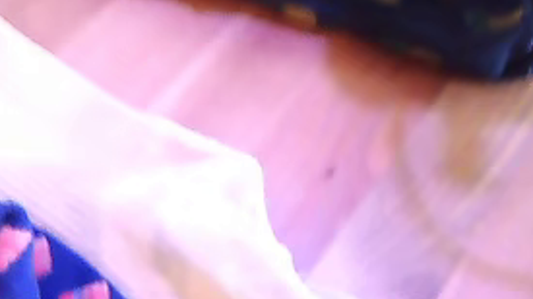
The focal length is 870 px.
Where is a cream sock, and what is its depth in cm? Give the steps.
Location: (157, 202)
Endpoints: (111, 278), (194, 132)
Apparent size = √((194 - 111)² + (278 - 132)²) = 168 px
Actual size ≈ 6.6 cm
Depth = focal length · actual size / apparent size = 870 · 6.6 / 168 = 34.2 cm
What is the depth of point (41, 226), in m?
0.333
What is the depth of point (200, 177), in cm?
33.4
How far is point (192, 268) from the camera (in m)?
0.315
